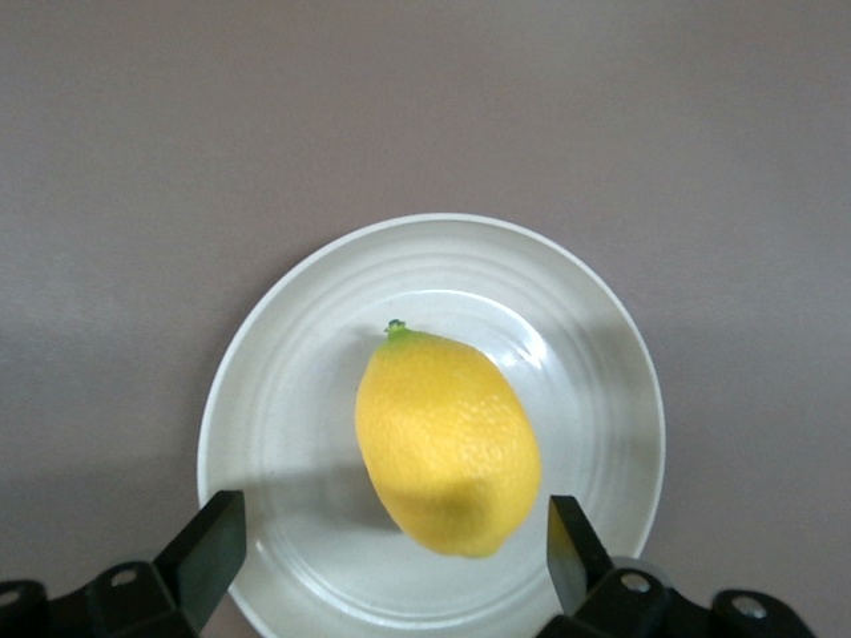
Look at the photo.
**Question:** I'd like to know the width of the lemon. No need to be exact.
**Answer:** 69 mm

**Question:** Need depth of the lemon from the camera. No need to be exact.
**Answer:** 167 mm

